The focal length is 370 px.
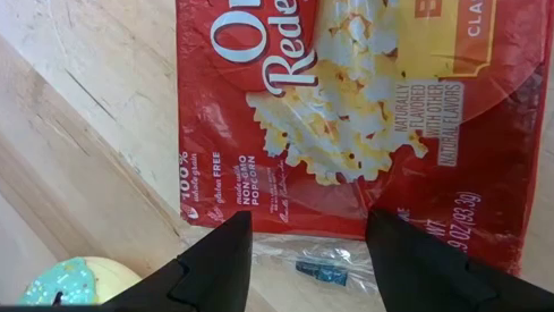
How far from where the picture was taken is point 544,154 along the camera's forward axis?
90 mm

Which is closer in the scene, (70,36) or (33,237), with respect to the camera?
(70,36)

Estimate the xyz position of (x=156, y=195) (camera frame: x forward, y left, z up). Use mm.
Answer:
(150, 48, -16)

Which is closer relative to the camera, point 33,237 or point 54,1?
point 54,1

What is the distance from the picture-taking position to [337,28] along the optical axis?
92 mm

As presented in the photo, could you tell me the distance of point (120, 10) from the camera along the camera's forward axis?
0.149 meters

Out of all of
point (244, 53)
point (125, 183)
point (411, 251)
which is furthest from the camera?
point (125, 183)

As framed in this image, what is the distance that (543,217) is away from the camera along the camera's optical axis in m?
0.091

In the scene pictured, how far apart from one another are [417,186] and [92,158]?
137 mm

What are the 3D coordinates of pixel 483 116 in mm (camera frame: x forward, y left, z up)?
(86, -49, 9)

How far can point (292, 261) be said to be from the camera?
0.124 metres

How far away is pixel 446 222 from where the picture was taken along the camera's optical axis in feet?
0.316

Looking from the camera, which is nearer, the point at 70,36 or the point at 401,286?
the point at 401,286

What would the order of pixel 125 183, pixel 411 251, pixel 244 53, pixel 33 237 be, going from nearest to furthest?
pixel 411 251, pixel 244 53, pixel 125 183, pixel 33 237

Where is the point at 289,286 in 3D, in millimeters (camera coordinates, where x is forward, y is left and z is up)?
(126, -4, -45)

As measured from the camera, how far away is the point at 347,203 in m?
0.102

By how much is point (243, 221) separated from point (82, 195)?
0.109m

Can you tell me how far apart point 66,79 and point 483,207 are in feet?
0.563

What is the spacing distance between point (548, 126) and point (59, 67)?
18.6 cm

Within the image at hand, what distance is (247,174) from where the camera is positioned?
10.8cm

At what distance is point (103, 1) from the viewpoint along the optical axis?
152 millimetres

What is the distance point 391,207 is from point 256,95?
48mm
